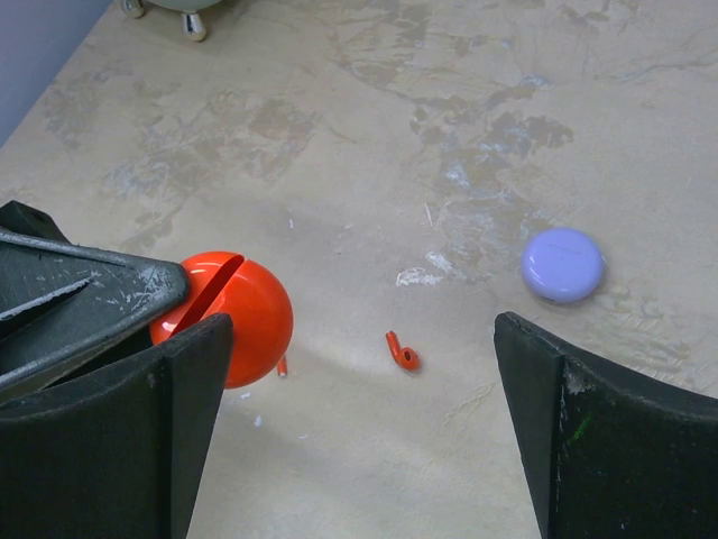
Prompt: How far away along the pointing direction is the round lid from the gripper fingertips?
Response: 3.9 in.

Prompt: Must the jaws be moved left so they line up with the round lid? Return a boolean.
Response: False

